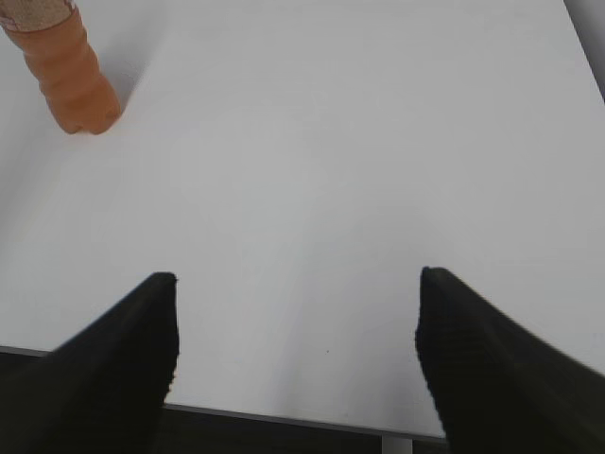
Which side of the fingers is the bottle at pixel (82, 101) on, and how far over?
Options: 19 centimetres to the right | 19 centimetres to the left
Answer:
19 centimetres to the left
How much approach distance remains between the fingertips and the bottle?
Options: 34 centimetres | 63 centimetres | 10 centimetres | 18 centimetres
Answer:
34 centimetres
